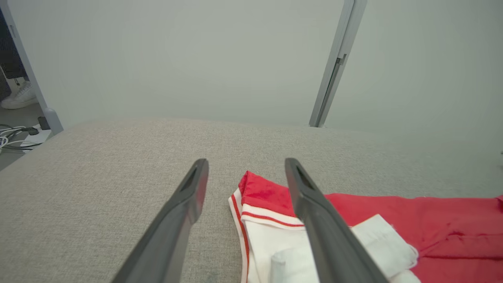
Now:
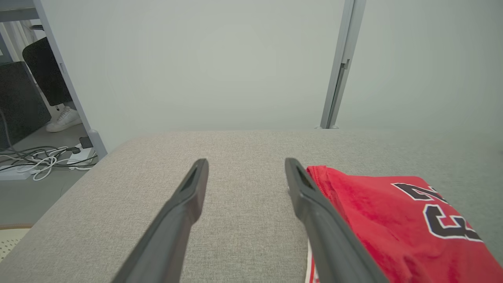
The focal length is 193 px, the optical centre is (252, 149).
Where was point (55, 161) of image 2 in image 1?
[6, 142]
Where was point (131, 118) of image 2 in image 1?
[95, 97]
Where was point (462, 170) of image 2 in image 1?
[468, 185]
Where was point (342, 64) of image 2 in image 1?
[338, 59]
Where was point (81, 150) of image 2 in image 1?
[39, 131]
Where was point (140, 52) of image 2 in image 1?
[108, 20]
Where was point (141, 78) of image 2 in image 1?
[108, 51]
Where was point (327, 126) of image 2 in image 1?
[317, 123]
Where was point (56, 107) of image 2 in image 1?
[16, 81]
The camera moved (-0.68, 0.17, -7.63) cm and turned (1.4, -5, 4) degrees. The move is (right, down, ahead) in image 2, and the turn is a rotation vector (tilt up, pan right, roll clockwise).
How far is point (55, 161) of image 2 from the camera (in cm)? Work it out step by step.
In image 1: (6, 142)
Lens distortion: too large to triangulate
Depth: about 107.0 cm
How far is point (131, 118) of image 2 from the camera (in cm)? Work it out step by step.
In image 1: (95, 97)
Lens distortion: too large to triangulate
Depth: about 81.8 cm
